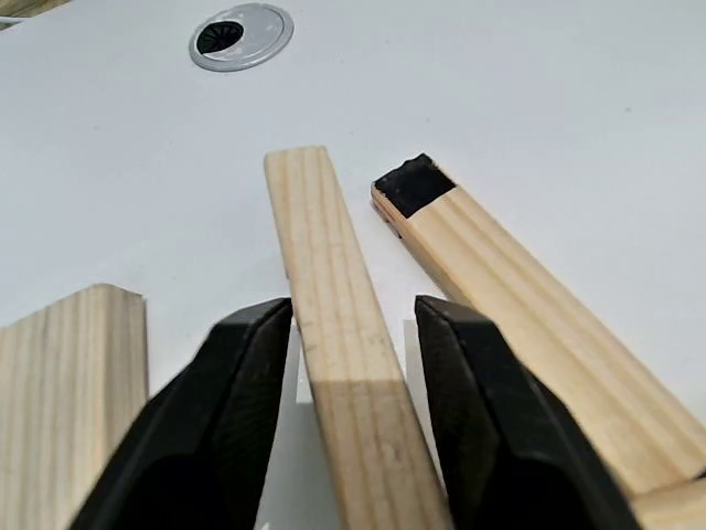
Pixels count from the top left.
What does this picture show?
Black gripper fingers are positioned around a light wooden bar on a white surface, with other wooden pieces on either side and a round cable grommet behind.
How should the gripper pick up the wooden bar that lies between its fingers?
Close the fingers on its long sides
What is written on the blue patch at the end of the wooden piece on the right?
The patch at the end of that wooden piece is black, not blue, and no writing is visible on it.
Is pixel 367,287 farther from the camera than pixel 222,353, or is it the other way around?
Pixel 367,287
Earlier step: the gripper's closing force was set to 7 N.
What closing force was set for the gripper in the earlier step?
7 N
